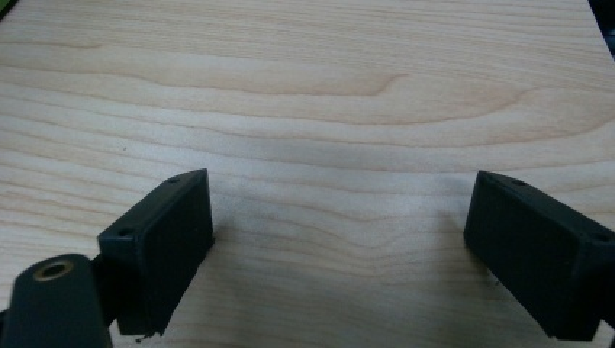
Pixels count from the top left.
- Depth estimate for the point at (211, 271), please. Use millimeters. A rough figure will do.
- I'd say 96 mm.
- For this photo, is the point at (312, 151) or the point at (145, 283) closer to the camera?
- Should be the point at (145, 283).
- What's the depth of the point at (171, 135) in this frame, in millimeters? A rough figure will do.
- It's roughly 119 mm from the lens.
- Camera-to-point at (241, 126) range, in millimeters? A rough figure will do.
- Its depth is about 121 mm.
